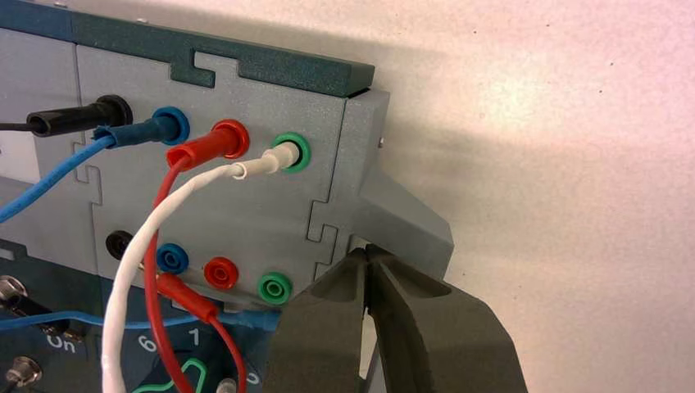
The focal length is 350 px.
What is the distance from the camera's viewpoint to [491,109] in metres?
0.19

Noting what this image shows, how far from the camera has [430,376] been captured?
7.0 cm

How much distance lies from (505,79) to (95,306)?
0.23 meters

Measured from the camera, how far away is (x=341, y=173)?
0.12m

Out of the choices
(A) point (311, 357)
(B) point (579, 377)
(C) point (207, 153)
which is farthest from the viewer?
(B) point (579, 377)

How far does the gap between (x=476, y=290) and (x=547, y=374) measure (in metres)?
0.08

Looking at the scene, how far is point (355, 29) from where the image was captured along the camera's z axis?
18.6 cm

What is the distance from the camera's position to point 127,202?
0.469 ft

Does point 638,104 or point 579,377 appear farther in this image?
point 579,377

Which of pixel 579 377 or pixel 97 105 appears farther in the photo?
pixel 579 377

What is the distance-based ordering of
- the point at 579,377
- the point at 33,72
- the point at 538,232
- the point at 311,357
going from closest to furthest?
the point at 311,357 → the point at 33,72 → the point at 538,232 → the point at 579,377

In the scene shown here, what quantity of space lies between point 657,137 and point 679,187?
0.098ft

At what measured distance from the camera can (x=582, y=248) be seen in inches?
7.86

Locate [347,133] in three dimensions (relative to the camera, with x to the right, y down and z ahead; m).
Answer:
(0.001, -0.021, 0.119)

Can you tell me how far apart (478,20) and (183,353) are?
218 millimetres

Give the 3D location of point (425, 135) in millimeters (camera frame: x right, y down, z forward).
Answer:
(45, -33, 197)

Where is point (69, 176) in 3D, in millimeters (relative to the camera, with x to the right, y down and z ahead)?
(-116, -8, 144)

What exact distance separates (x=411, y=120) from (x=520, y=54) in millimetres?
63

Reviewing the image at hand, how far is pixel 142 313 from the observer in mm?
164

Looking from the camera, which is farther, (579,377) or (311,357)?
(579,377)

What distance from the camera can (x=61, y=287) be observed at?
0.549 ft

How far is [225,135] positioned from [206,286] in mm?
72

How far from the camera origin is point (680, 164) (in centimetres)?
17.6
